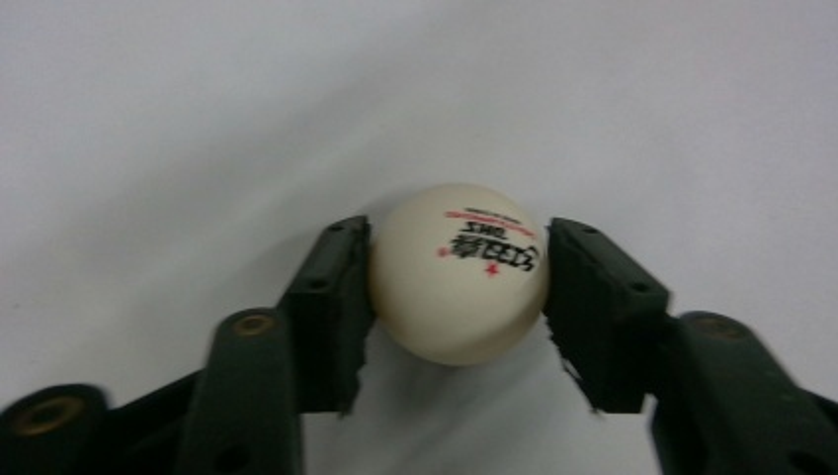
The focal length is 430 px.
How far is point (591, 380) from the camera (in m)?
0.076
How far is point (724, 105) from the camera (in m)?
0.124
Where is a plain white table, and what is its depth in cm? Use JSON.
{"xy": [196, 119], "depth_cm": 11.9}
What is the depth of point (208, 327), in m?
0.110
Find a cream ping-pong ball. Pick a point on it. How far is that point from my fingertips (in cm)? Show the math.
Where the fingertips would meet: at (457, 262), depth ≈ 11.2 cm
Cream ping-pong ball: at (457, 272), depth ≈ 7.3 cm
Forward = object depth − fingertip depth = 7.3 − 11.2 = -3.9 cm
Right of the fingertips ≈ -0.4 cm
Down from the fingertips ≈ -0.1 cm
Straight-line distance = √(forward² + right² + down²) = √((-3.9)² + (-0.4)² + (-0.1)²) = 3.9 cm
